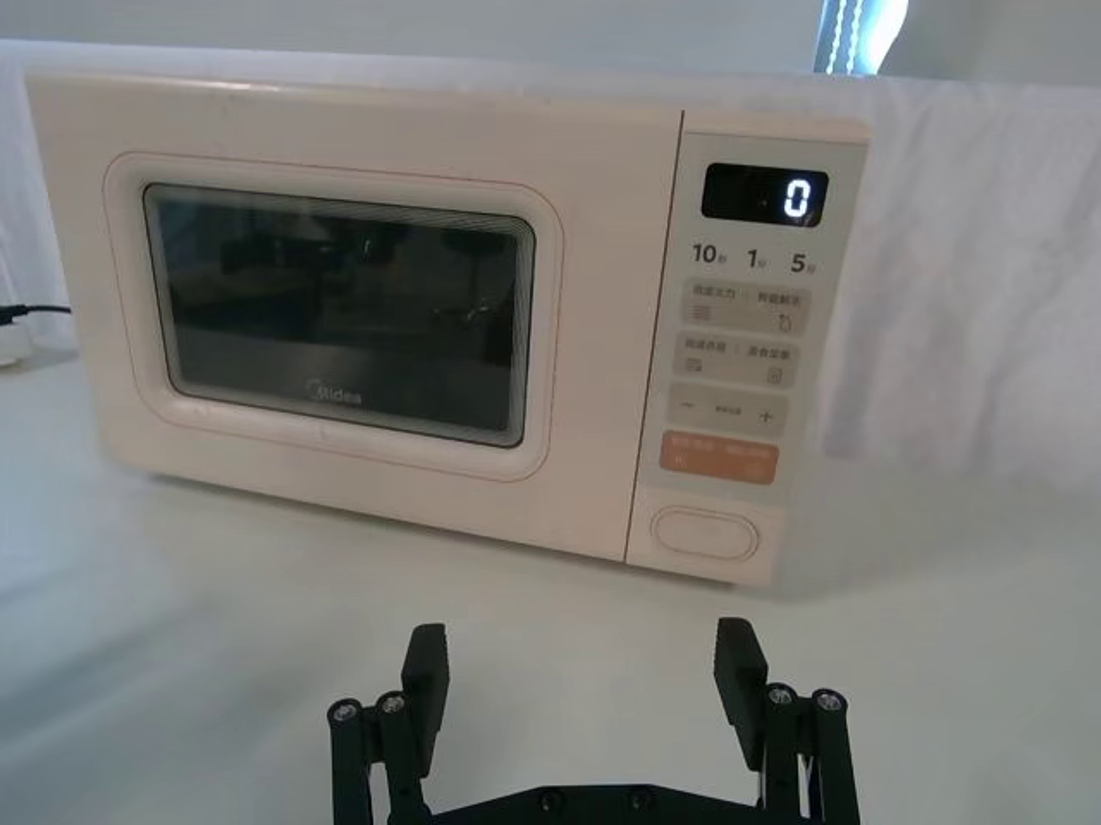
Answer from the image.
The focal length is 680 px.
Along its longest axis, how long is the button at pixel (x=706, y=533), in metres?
0.058 metres

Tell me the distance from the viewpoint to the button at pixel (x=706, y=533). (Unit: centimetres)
37.0 centimetres

